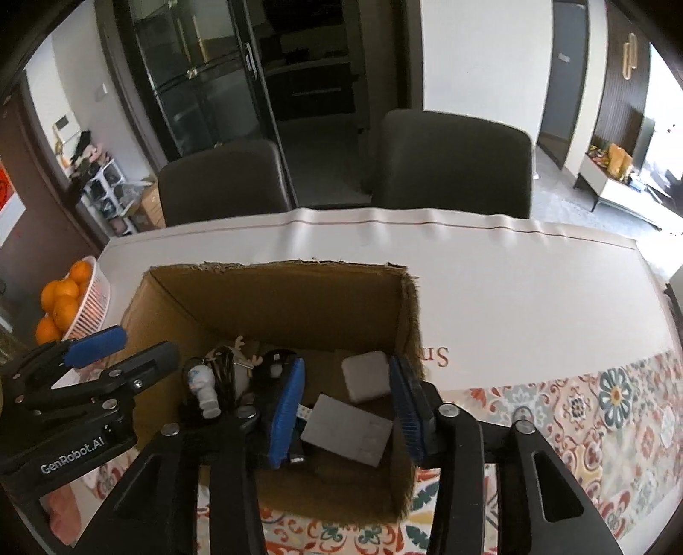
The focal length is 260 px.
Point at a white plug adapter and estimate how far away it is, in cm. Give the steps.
Pixel: (367, 376)
Edges: (362, 353), (373, 399)
Size in pixels = √((373 - 362)² + (399 - 353)²) = 47 px
Actual size ≈ 4.4 cm
Depth = focal length · actual size / size in pixels = 260 · 4.4 / 47 = 24.3 cm
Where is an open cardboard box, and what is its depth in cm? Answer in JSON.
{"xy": [273, 273], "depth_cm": 17.7}
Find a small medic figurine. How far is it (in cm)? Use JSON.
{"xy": [204, 387], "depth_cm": 19.2}
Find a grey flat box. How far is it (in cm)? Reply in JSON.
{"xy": [346, 429], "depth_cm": 21.1}
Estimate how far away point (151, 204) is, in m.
1.274
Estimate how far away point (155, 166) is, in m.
1.175
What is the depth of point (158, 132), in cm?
106.0
